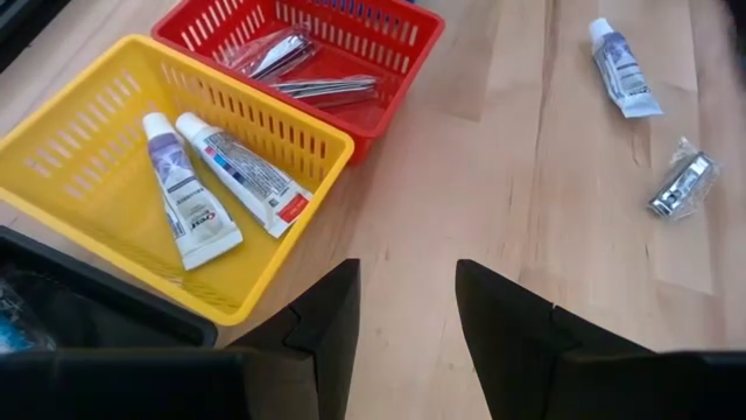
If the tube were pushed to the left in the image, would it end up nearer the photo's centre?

yes

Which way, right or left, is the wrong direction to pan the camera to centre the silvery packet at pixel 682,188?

left

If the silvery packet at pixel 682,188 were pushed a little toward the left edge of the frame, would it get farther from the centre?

no

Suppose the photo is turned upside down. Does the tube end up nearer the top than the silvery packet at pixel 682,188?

no

